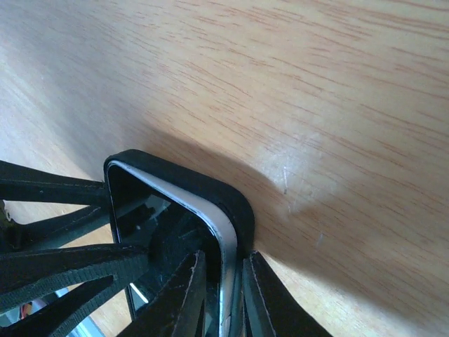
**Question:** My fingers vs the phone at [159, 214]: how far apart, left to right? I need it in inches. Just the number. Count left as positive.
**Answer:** +1.0

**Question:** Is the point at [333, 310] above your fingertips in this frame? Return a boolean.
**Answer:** False

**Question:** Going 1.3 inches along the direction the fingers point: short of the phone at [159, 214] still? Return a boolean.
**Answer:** False

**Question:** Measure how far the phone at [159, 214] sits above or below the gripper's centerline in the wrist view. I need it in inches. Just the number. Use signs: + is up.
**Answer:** +0.2

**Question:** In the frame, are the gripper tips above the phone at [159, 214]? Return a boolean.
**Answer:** False

